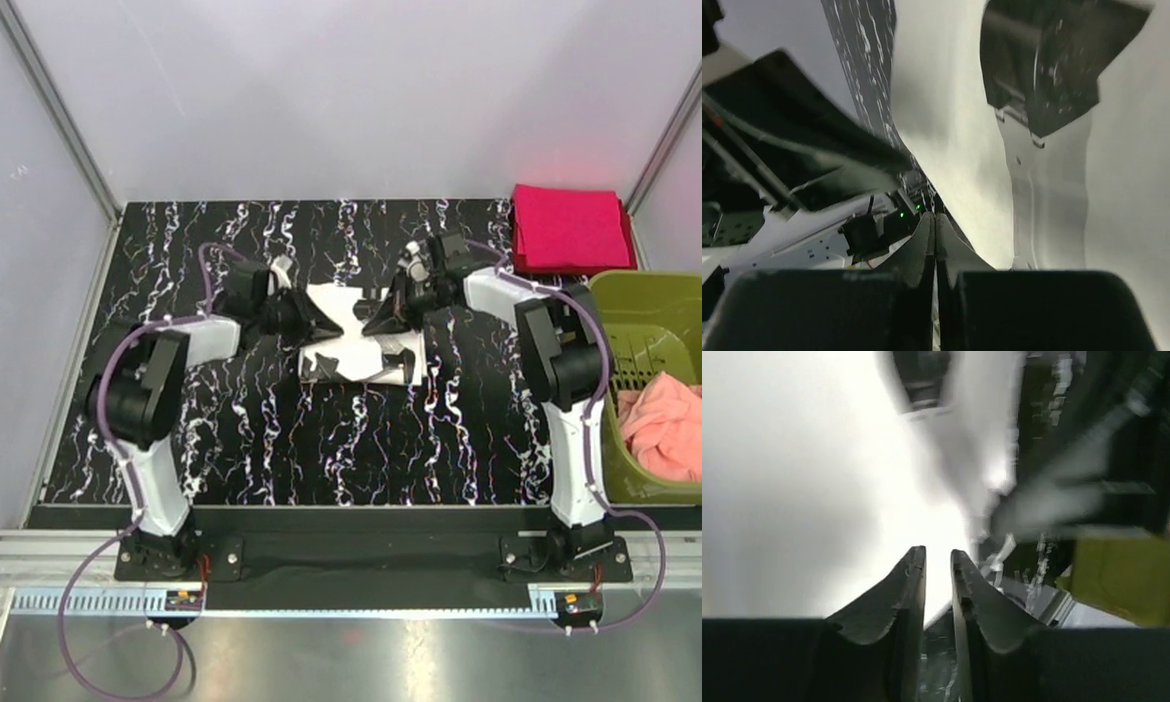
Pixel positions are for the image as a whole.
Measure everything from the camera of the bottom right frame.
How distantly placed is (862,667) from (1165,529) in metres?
0.183

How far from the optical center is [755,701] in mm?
31

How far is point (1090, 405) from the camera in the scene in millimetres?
182

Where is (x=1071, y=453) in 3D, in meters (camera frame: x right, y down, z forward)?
(0.062, -0.033, 0.177)

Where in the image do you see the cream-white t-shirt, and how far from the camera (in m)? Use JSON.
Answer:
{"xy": [770, 443], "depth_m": 0.122}

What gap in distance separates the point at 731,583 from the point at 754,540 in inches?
0.57

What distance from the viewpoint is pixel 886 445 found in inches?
6.48

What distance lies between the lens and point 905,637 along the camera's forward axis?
3.09 inches

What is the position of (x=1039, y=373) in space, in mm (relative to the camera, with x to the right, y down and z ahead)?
(99, -147, 367)

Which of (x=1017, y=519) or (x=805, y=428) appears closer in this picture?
(x=805, y=428)

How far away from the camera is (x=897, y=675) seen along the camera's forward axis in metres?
0.067

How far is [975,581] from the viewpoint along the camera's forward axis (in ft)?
0.357

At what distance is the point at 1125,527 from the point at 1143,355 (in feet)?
0.262

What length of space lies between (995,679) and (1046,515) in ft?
0.470

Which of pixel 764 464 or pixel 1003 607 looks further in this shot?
pixel 764 464

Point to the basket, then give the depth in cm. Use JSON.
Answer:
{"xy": [1132, 584], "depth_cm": 53.9}

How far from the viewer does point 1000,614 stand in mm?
86

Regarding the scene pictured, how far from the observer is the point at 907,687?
8.4cm

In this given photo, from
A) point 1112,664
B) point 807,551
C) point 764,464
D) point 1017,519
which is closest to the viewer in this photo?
point 1112,664
